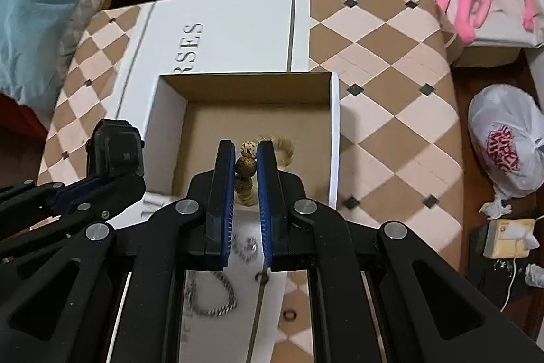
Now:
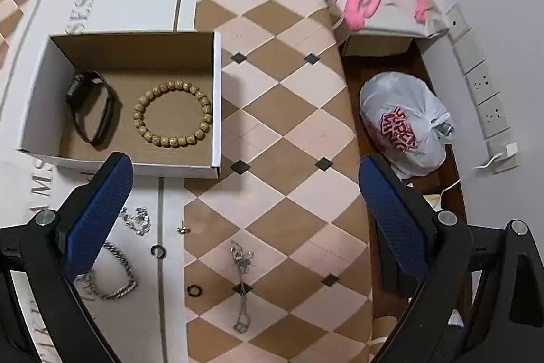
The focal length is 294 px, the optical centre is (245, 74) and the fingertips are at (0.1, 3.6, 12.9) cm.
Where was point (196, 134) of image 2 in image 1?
[311, 170]
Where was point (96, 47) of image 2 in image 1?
[209, 84]
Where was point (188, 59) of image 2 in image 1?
[303, 96]
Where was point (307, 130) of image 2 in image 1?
[418, 166]
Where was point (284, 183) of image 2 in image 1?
[390, 219]
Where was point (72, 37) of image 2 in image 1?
[184, 76]
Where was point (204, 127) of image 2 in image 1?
[320, 164]
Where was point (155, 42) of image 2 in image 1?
[271, 80]
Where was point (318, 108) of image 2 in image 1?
[430, 143]
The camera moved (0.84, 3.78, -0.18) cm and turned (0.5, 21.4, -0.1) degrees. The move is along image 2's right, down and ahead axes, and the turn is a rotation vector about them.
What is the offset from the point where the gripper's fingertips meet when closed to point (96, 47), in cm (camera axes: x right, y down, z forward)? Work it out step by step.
Match in image 1: (209, 84)
Lens distortion: significant, but it mostly cancels in the depth
Corrected for the turn = (209, 84) rotated by (-0.5, -21.4, 0.1) degrees = (86, 88)
Shift in y = 88 − 47 = 41 px
Pixels from centre = 88 − 74 = 14 px
Depth = (focal length × move down − pixels from centre × move ahead) / shift = (294 × 3.78 − 14 × (-0.18)) / 41 = (1111.32 − (-2.52)) / 41 = 1113.84 / 41 = 27.2 cm
Right of the camera ≈ -15.3 cm
Down from the camera ≈ -2.7 cm
From the fingertips = (right, down, depth) − fingertips = (-15.3, -2.7, 27.2) − (0.1, 3.6, 12.9) = (-15.4, -6.3, 14.3) cm
Would closing now pinch that exact spot? no
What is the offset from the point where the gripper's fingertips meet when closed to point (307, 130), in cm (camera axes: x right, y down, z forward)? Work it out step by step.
Match in image 1: (418, 166)
Lens distortion: too large to triangulate
Depth ≈ 29.2 cm
Right of the camera ≈ 6.4 cm
Down from the camera ≈ 5.8 cm
From the fingertips = (right, down, depth) − fingertips = (6.4, 5.8, 29.2) − (0.1, 3.6, 12.9) = (6.3, 2.2, 16.3) cm
Would closing now pinch that exact spot? no
